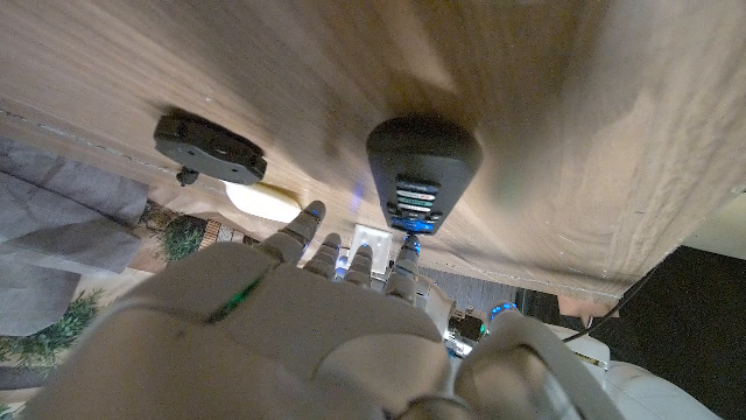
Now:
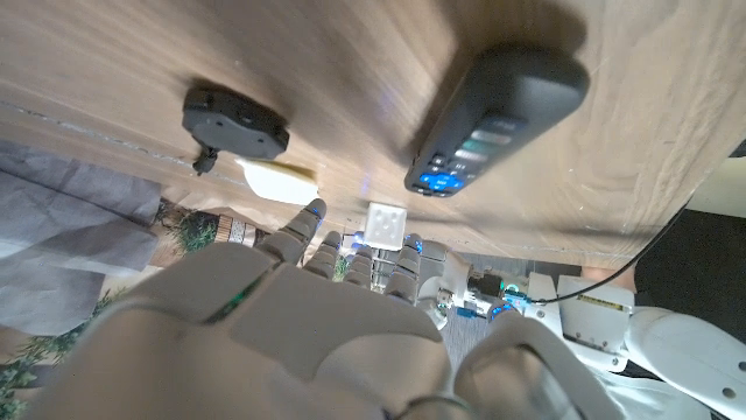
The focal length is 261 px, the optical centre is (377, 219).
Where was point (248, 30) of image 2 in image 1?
[215, 75]
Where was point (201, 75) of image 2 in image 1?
[174, 104]
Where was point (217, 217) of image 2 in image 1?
[205, 222]
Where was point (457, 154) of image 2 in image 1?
moved
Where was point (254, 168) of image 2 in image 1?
[236, 187]
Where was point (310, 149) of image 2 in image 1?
[290, 175]
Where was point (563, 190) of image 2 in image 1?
[542, 237]
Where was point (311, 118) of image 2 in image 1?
[287, 151]
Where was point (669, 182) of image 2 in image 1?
[644, 243]
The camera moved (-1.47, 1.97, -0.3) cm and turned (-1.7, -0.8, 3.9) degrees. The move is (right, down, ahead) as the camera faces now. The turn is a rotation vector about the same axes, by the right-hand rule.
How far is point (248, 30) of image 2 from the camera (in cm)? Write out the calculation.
Match in image 1: (215, 75)
Lens distortion: small, but non-square pixels can throw off triangulation
Depth by eye ≈ 10.8 cm
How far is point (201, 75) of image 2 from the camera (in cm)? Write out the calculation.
Match in image 1: (174, 104)
Lens distortion: small, but non-square pixels can throw off triangulation
Depth by eye ≈ 14.4 cm
